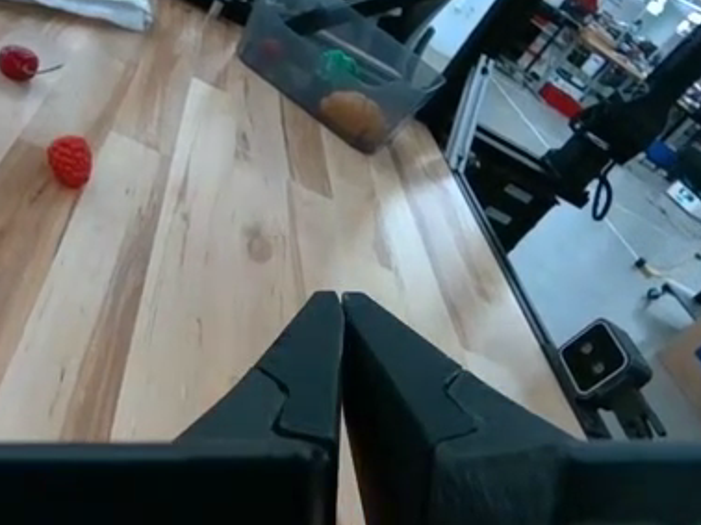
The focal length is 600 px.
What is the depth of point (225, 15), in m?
0.697
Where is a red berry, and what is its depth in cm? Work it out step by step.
Position in the image: (71, 156)
Edges: (69, 136), (69, 186)
Apparent size = 186 - 136 = 50 px
True size ≈ 2.7 cm
Depth = focal length · true size / apparent size = 600 · 2.7 / 50 = 32.4 cm
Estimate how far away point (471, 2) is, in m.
0.768
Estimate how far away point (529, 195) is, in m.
0.865
